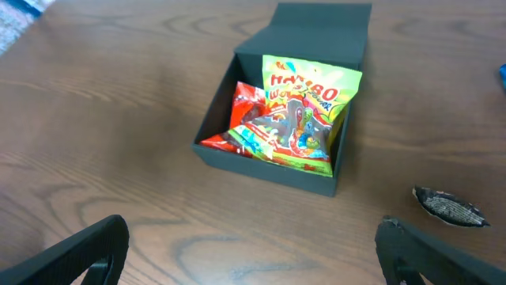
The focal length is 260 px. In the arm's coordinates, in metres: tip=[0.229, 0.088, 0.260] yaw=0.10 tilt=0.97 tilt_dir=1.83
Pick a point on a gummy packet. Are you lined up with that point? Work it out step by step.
Gummy packet: pixel (311, 87)
Spot straight below the gripper: (299, 273)
Gap right in the picture ≈ 0.042 m
Gap up in the picture ≈ 0.218 m
Picture right, in the arm's axes = (cos(yaw), sin(yaw)) = (cos(0.10), sin(0.10)) = (0.995, 0.100)
Picture up, in the arm's axes = (-sin(yaw), cos(yaw)) = (-0.100, 0.995)
Move = gap right * picture right + gap up * picture up = 0.042 * (0.995, 0.100) + 0.218 * (-0.100, 0.995) = (0.020, 0.221) m
Goal = tip + move = (0.229, 0.088) + (0.020, 0.221) = (0.249, 0.309) m
Distance to move = sqrt(0.020^2 + 0.221^2) = 0.222 m
Lined up (within 0.02 m)? 0.222 >= 0.02, so no
